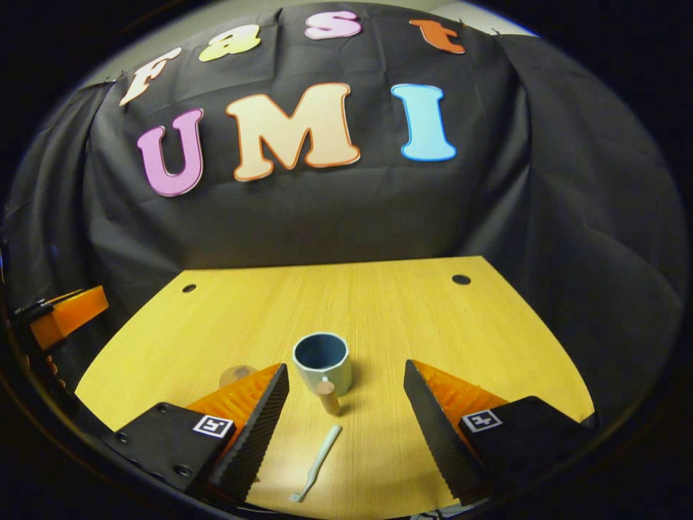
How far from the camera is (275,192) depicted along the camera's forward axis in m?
0.63

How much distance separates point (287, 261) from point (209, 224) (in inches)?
11.80

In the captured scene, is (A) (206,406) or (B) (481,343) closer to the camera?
(A) (206,406)

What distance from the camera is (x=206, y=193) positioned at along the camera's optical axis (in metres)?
0.61

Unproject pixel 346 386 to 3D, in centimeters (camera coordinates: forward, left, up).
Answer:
(27.3, -0.1, -19.5)

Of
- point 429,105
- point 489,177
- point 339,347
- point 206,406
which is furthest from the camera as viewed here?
point 489,177

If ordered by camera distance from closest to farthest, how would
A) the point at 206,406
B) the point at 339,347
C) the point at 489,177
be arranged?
the point at 206,406, the point at 339,347, the point at 489,177

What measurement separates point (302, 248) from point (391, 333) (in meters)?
0.43

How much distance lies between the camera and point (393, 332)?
39.4 centimetres

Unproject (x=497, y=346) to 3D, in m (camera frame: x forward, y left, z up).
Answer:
(0.311, -0.261, -0.166)

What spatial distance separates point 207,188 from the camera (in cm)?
60.4

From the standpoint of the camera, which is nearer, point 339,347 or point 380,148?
point 339,347

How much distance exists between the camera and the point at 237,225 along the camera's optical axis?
2.185 feet

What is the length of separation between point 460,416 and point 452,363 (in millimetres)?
280

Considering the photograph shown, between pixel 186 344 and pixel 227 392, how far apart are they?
0.42 m

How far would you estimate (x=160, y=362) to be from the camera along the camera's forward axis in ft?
1.03

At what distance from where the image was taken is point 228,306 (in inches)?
20.36

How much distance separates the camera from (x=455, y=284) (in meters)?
0.52

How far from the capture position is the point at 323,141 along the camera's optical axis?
0.57 m

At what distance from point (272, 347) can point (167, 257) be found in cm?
58.6

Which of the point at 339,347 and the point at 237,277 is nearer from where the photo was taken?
the point at 339,347

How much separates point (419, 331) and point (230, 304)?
0.45 meters

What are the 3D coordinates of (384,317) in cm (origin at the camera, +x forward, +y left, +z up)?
(43.8, -7.5, -12.7)
